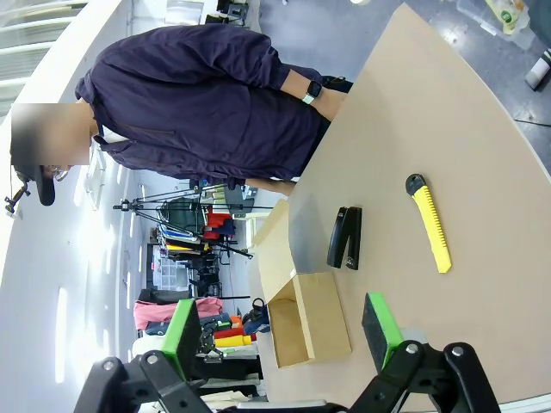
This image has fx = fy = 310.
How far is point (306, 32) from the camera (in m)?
2.61
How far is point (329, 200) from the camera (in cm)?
67.9
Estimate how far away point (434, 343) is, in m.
0.38
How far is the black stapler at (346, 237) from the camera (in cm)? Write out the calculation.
Actual size: about 5.5 cm
Edges: (331, 236), (360, 239)
Size in the image = sqrt((360 - 331)^2 + (239 - 236)^2) = 29 px
Depth = focal length * actual size / size in the image = 310 * 5.5 / 29 = 58.8 cm
